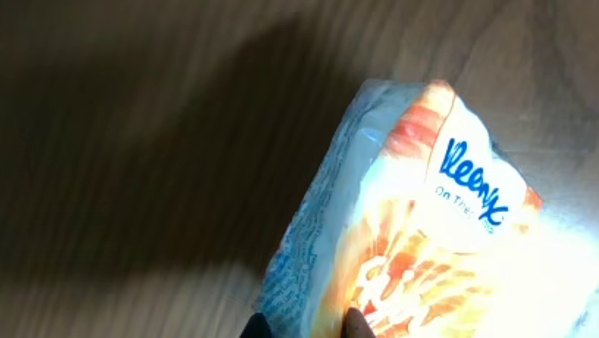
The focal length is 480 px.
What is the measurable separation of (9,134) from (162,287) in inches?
2.59

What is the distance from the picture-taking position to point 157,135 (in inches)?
5.82

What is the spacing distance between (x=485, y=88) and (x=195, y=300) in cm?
11.6

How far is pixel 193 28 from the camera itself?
5.75 inches

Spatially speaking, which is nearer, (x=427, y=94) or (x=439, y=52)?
(x=427, y=94)

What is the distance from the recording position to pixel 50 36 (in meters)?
0.143

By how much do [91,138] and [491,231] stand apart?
0.381 feet

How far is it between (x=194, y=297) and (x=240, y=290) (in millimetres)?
15

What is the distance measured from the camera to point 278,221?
6.00 inches

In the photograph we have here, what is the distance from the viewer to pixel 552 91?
156 millimetres

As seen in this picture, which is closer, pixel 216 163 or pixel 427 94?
pixel 427 94

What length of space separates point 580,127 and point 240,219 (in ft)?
0.382

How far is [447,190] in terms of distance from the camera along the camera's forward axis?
9.5 centimetres

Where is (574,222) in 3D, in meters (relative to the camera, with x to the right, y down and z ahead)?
(0.093, 0.018, 0.160)

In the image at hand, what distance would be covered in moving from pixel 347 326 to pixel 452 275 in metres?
0.030

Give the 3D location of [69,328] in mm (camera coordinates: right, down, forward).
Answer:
(-73, 51, 150)

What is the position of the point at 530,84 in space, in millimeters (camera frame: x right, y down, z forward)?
(75, -27, 155)

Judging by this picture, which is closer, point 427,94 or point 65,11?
point 427,94

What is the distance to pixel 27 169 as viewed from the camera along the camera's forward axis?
5.73 inches

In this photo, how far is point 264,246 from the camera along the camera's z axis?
6.02 inches

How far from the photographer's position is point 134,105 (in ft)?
0.481
